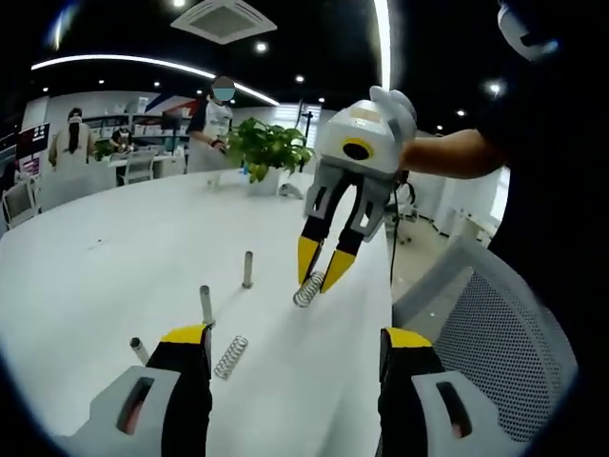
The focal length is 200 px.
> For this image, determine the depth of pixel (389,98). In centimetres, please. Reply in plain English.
Relative to the camera, pixel (389,98) sits at a depth of 12.7cm.
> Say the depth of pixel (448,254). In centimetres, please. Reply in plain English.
Pixel (448,254) is at a depth of 24.7cm.
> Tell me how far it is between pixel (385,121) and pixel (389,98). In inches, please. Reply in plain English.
The estimated distance from pixel (389,98) to pixel (385,121) is 1.0in.
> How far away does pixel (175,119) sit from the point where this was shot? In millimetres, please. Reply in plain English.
Along the camera's viewing axis, pixel (175,119) is 2886mm out.
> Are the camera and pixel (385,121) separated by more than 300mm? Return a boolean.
False
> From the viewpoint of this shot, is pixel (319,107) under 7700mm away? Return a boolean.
True
